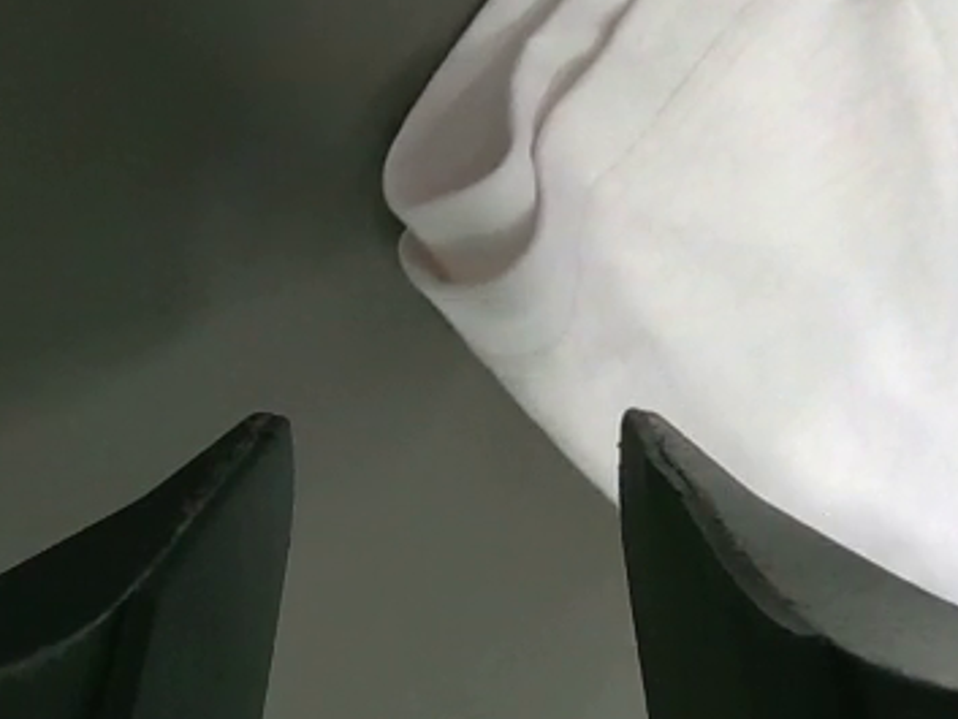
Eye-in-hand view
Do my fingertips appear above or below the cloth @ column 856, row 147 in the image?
below

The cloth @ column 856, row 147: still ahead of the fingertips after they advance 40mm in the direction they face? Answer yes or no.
yes

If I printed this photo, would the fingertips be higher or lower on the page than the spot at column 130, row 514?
higher

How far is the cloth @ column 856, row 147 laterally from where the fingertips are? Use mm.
86mm right

